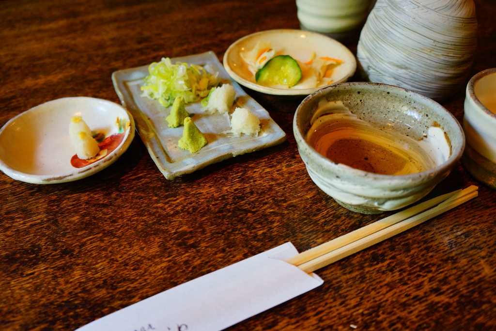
> How wide do my fingers need to spread to hold the large speckled ceramic bowl seen at (x=387, y=137)? Roughly is fine.
About 10cm.
> Is it the wooden chopstick seen at (x=379, y=230) or the cucumber slice seen at (x=280, y=71) that's closer to the camera?
That's the wooden chopstick.
> What's the overall length of the cucumber slice seen at (x=280, y=71)? Roughly is fine.
About 4cm, I think.
> I want to know how far the large speckled ceramic bowl seen at (x=387, y=137) is from the camera. Roughly is fine.
Estimated at 29cm.
